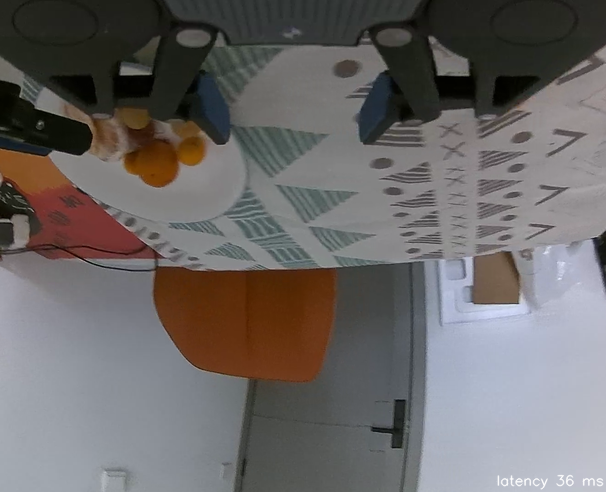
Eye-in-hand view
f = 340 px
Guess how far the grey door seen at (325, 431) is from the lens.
145.4cm.
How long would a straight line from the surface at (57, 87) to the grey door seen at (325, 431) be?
167.9cm.
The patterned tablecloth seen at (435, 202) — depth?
33.3cm.
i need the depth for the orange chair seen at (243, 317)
80.6cm.
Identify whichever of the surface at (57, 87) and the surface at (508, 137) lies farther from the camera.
The surface at (508, 137).
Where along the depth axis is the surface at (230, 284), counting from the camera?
81.7cm.
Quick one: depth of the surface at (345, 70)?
21.0cm.
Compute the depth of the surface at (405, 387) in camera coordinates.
142.7cm.
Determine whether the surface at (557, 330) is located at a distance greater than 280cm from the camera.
No.
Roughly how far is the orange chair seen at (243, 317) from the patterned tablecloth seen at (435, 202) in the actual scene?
59.1cm.
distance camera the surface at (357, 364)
155.6cm.
